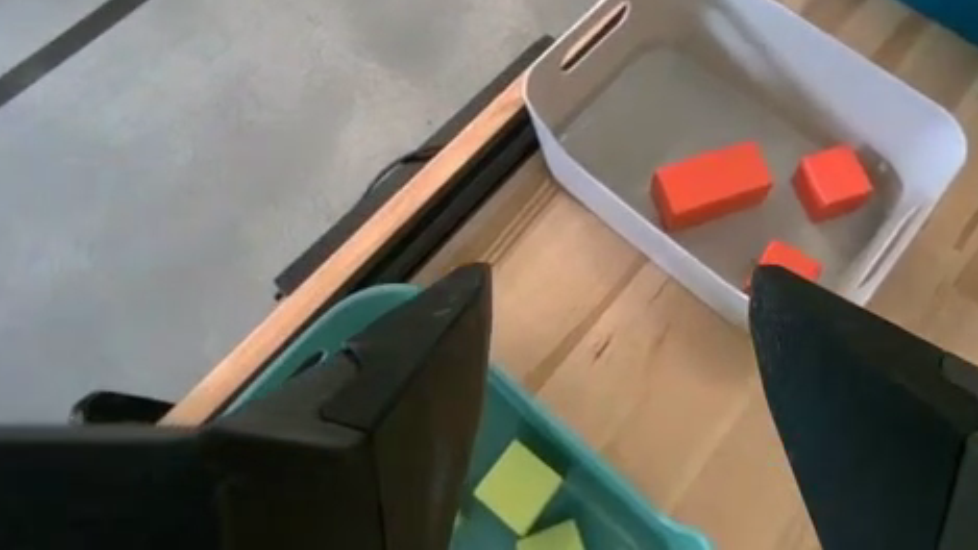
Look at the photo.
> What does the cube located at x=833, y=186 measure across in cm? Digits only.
3.8
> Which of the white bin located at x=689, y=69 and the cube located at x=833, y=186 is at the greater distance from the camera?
white bin
